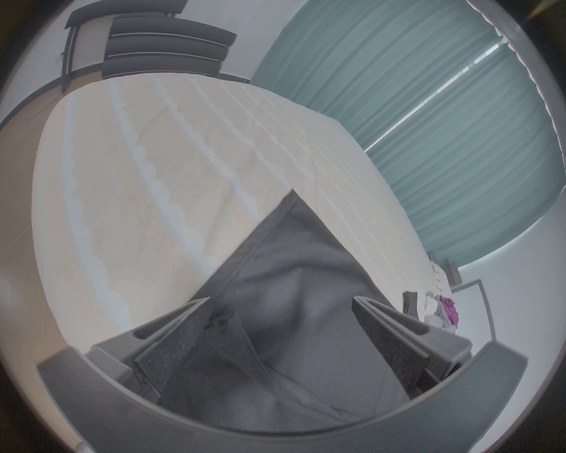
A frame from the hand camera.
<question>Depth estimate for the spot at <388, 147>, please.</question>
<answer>43.8 in.</answer>
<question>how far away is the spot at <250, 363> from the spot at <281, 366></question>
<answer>1.2 in.</answer>
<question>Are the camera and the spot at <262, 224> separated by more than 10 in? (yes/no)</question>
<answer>No.</answer>
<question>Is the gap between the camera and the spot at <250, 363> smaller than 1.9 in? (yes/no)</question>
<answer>No.</answer>
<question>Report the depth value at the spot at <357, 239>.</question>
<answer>11.0 in.</answer>
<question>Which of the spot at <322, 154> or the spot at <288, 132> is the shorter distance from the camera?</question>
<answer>The spot at <288, 132>.</answer>
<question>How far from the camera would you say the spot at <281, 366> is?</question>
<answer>4.1 in.</answer>
